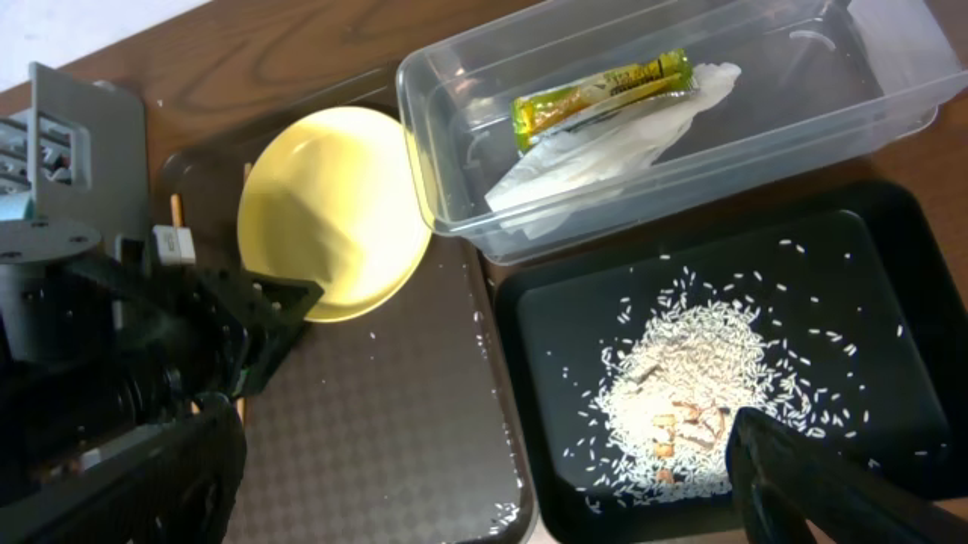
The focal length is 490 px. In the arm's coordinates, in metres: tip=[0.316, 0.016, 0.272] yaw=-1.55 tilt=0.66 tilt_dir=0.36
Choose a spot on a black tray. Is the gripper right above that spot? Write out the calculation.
Black tray: pixel (862, 219)
Where the gripper would land: (575, 386)
Error right in the picture ~ 0.196 m
Error up in the picture ~ 0.114 m
Picture right, in the arm's axes = (cos(yaw), sin(yaw)) = (cos(-1.55), sin(-1.55)) = (0.021, -1.000)
Picture up, in the arm's axes = (-sin(yaw), cos(yaw)) = (1.000, 0.021)
Move = error right * picture right + error up * picture up = 0.196 * (0.021, -1.000) + 0.114 * (1.000, 0.021) = (0.118, -0.194) m
New position = tip + move = (0.316, 0.016) + (0.118, -0.194) = (0.434, -0.178) m
Distance to move = sqrt(0.118**2 + (-0.194)**2) = 0.227 m
Lined up (within 0.02 m)? 0.227 >= 0.02, so no
